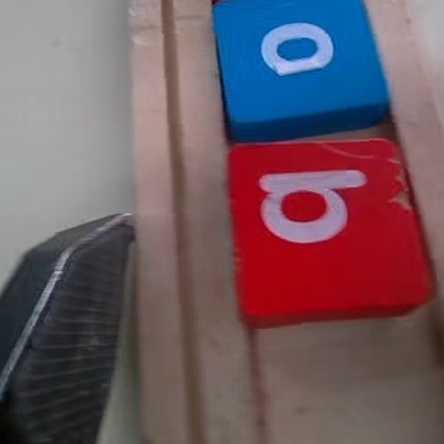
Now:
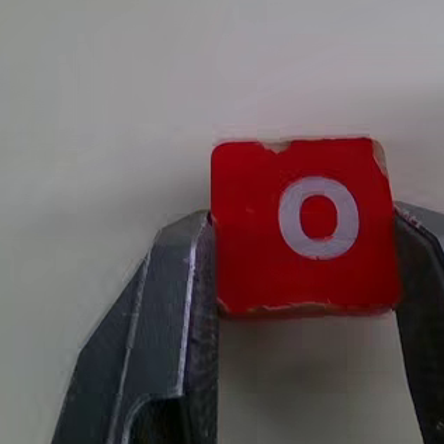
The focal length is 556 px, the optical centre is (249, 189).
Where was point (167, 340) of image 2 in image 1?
on the gripper
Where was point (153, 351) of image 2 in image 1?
on the gripper
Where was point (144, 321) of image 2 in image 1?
on the gripper
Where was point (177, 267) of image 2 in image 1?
on the gripper
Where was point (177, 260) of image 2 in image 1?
on the gripper
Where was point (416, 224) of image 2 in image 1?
on the gripper
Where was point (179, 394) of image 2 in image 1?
on the gripper
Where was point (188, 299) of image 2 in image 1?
on the gripper
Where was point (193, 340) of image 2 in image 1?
on the gripper
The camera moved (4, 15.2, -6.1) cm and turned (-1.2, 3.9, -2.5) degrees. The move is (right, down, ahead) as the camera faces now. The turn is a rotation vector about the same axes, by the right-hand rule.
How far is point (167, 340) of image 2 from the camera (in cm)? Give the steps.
Match in image 1: it moves with the camera, so can't triangulate
Depth by eye ≈ 6.5 cm
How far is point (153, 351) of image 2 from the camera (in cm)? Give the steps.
Match in image 1: it moves with the camera, so can't triangulate
Depth by eye ≈ 6.4 cm
